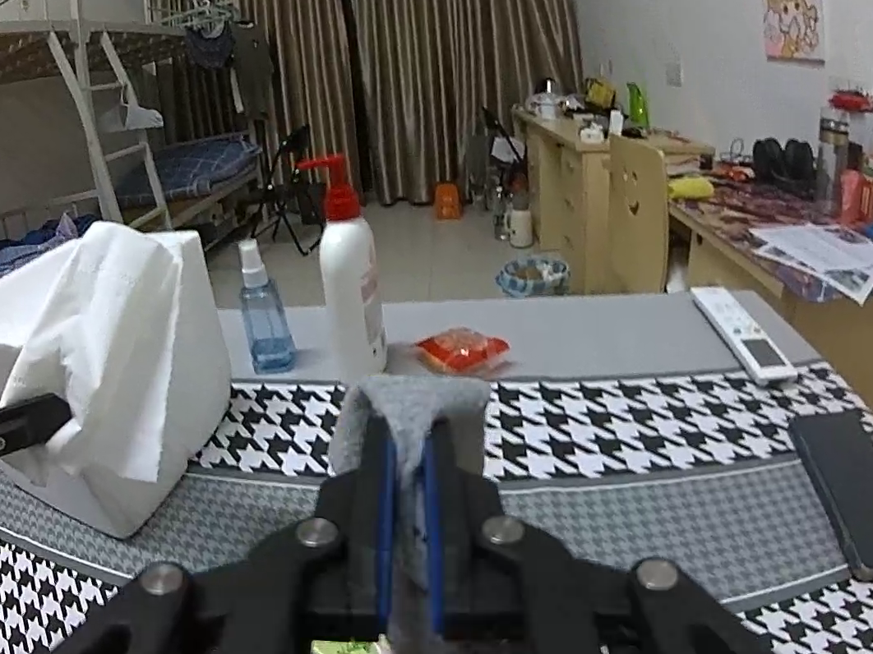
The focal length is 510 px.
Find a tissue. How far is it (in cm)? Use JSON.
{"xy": [110, 335], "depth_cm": 18.1}
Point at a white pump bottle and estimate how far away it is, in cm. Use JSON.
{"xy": [352, 279], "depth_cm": 39.5}
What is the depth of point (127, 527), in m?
0.278
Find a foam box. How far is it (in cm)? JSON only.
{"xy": [196, 352], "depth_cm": 36.0}
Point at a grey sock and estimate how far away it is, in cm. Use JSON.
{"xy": [412, 400], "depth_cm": 12.4}
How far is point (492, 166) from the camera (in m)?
3.232
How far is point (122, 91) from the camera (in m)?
1.774
